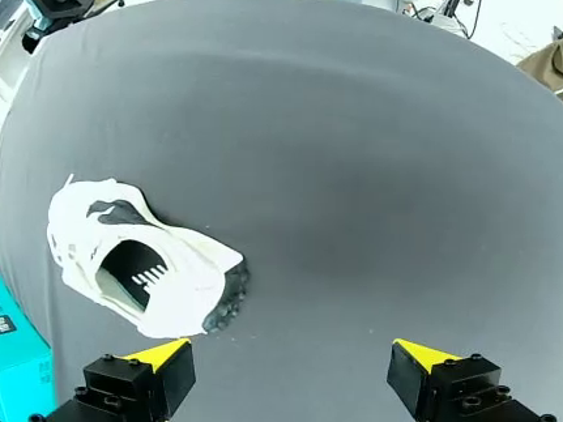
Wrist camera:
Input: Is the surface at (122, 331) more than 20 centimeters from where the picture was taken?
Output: Yes
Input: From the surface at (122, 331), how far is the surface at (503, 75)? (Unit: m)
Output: 0.60
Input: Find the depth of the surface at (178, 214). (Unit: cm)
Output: 29
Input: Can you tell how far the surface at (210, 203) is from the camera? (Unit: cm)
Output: 28
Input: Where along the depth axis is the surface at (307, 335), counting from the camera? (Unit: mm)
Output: 245
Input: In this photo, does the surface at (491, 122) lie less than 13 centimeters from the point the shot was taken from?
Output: No
